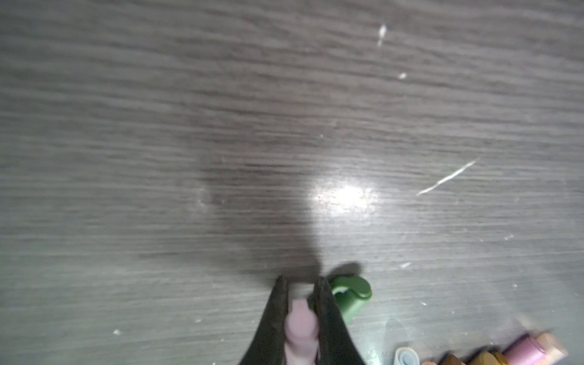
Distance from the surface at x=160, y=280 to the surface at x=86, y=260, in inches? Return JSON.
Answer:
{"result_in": 1}
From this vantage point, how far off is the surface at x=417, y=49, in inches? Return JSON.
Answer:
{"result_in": 2}
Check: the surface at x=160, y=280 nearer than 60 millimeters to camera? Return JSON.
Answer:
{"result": false}
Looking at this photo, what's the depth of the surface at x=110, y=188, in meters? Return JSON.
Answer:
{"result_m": 0.06}
